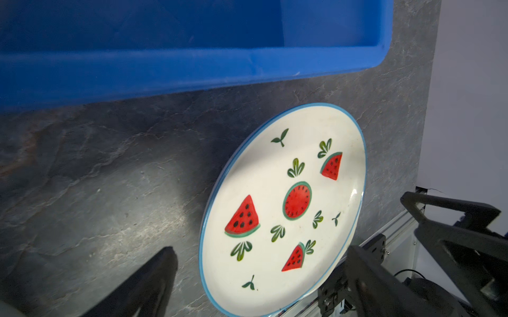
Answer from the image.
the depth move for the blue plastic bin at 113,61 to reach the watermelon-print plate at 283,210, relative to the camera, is farther
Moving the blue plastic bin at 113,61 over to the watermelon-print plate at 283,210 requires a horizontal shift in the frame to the right.
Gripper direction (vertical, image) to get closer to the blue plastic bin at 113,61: up.
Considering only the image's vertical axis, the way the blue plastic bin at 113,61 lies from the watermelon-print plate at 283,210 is up.
